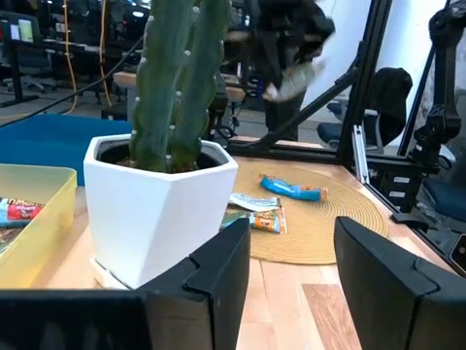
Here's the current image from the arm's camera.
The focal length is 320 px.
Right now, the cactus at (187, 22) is 20.6 cm from the gripper tips.
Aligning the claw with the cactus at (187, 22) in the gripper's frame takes 7.2 cm left and 8.5 cm up.
